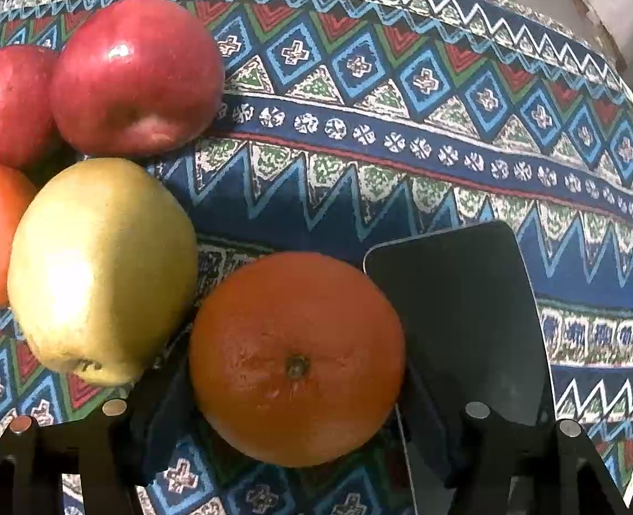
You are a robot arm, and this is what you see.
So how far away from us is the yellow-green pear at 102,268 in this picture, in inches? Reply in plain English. The z-distance from the camera to the yellow-green pear at 102,268 is 3.1 inches.
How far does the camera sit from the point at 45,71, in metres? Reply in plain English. The point at 45,71 appears at a camera distance of 0.097 metres.
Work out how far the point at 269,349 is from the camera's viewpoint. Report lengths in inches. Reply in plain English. Looking through the camera, the point at 269,349 is about 3.1 inches away.
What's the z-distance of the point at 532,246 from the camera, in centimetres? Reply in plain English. The range from the camera to the point at 532,246 is 14.1 centimetres.
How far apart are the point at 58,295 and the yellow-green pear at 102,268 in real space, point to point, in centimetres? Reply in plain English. The straight-line distance between the point at 58,295 and the yellow-green pear at 102,268 is 1.6 centimetres.
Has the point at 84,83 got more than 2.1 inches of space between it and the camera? yes
